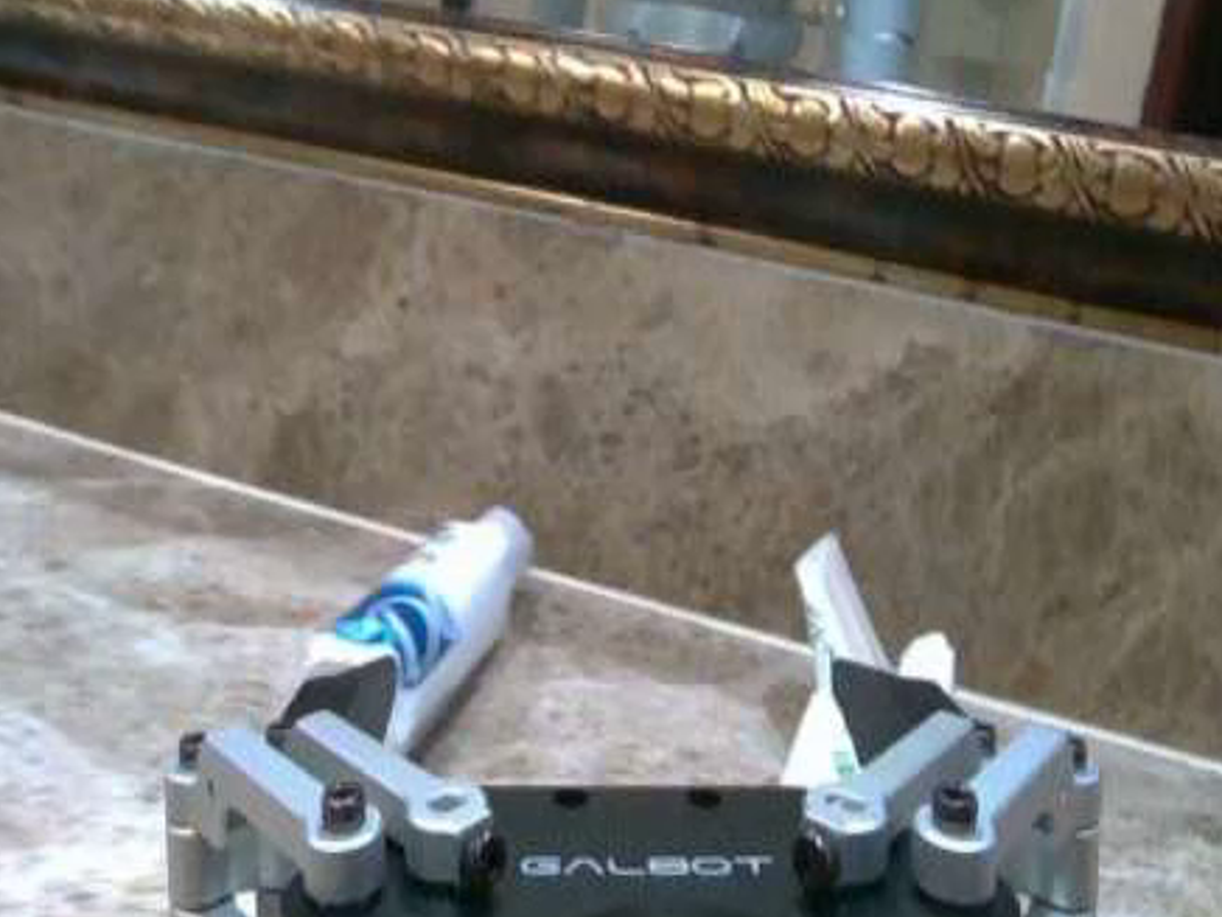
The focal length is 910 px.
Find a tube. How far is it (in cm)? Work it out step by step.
Position in the image: (416, 632)
Opposite edges: (390, 573), (485, 660)
Span in the image = √((485 - 390)² + (660 - 573)²) = 129 px
Actual span ≈ 4.4 cm
Depth = focal length × actual span / span in the image = 910 × 4.4 / 129 = 31.0 cm
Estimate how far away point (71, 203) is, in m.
0.45
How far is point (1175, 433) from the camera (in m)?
0.35
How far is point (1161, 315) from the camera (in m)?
0.34
